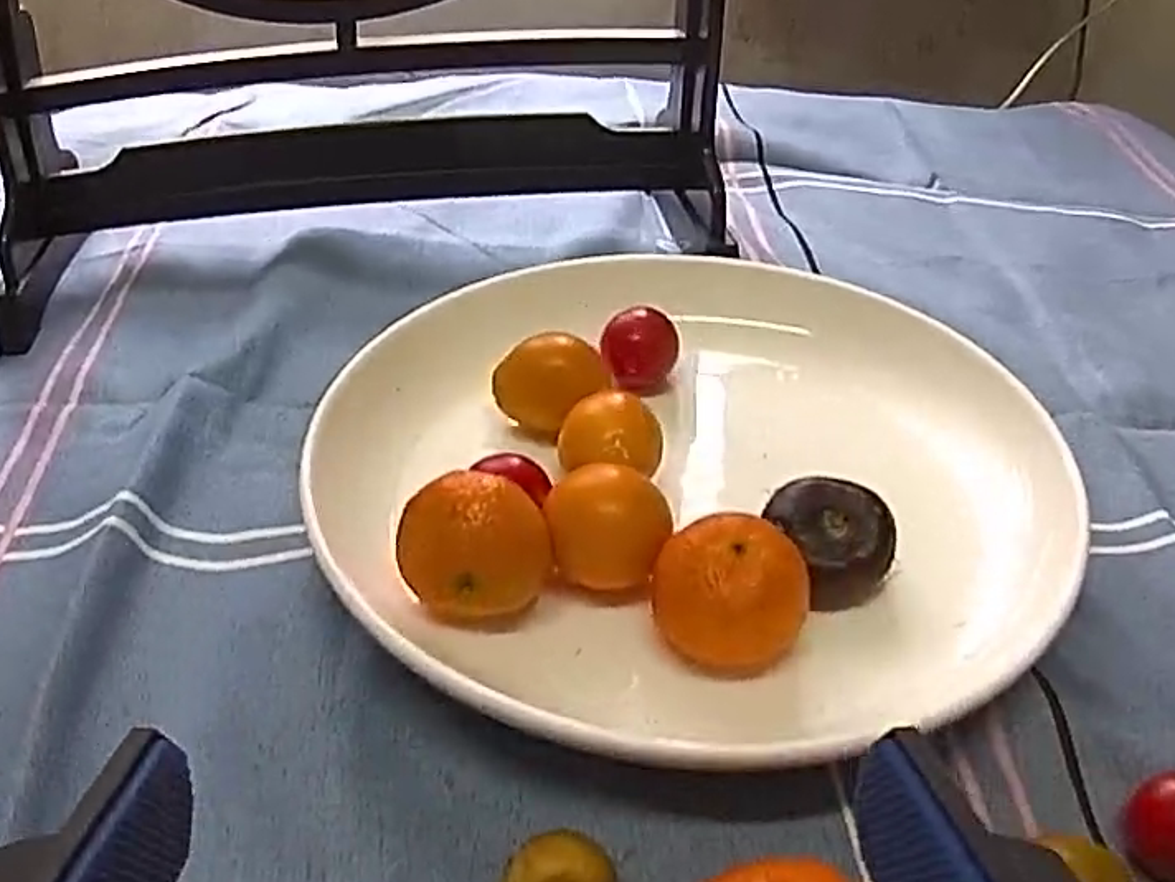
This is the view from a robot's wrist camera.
| the small orange fruit located at (731, 583) grasp width | 1.7 inches |
| closer to viewer the white plate vs the small orange fruit located at (731, 583) | the small orange fruit |
| 3D dist the white plate located at (804, 375) to the small orange fruit located at (731, 583) | 6.2 inches |
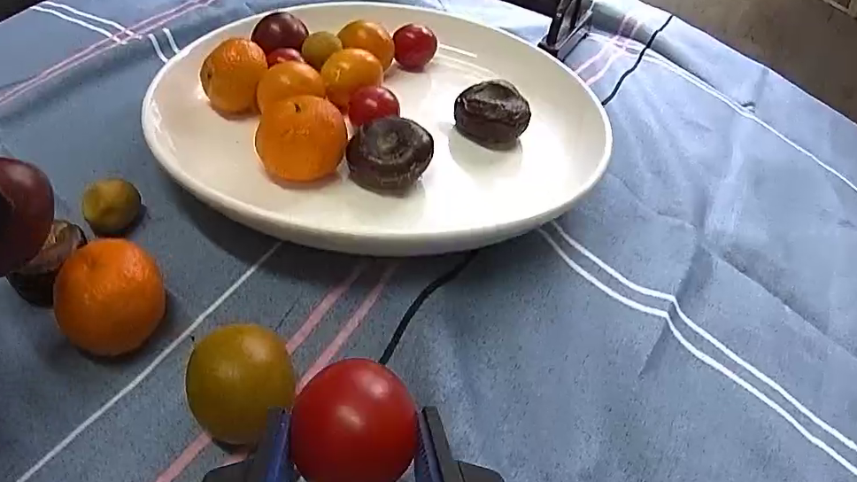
| the dark fruit located at (388, 152) grasp width | 1.6 inches |
| closer to viewer the red tomato located at (353, 436) vs the white plate | the red tomato |
| 3D dist the dark fruit located at (388, 152) to the white plate located at (476, 197) | 1.9 inches |
